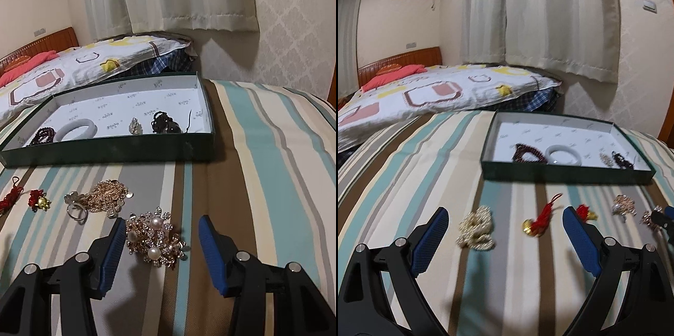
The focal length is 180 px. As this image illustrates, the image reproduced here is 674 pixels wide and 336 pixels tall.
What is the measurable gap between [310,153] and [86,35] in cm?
259.0

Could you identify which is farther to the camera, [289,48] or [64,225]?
[289,48]

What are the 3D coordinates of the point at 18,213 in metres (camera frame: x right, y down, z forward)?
(-0.171, 0.050, 0.155)

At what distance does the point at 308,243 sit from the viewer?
109mm

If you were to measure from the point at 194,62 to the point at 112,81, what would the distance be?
75.9cm

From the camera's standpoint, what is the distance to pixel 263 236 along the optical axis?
12.2 cm

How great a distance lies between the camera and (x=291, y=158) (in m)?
0.18

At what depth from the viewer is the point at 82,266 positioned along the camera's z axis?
6.5 centimetres

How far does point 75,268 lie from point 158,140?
131 mm

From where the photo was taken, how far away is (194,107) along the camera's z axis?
270 millimetres

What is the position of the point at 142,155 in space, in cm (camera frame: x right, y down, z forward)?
(-2.6, -1.3, 18.6)

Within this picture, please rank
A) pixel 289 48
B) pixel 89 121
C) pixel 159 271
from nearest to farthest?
pixel 159 271 → pixel 89 121 → pixel 289 48

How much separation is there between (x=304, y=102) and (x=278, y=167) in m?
0.24

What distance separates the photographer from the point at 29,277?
0.05 meters

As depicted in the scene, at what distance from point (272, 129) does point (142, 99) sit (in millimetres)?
220

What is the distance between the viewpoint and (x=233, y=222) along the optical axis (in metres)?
0.14

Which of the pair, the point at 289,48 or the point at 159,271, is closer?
the point at 159,271

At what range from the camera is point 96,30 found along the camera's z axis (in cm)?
117.7

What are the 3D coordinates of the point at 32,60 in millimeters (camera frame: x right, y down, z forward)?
(-1527, -1262, 1404)

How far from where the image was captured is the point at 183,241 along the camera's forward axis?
5.06 inches

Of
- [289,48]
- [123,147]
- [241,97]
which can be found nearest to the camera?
[123,147]

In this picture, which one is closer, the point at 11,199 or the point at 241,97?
the point at 11,199

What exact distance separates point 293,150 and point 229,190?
0.12 m
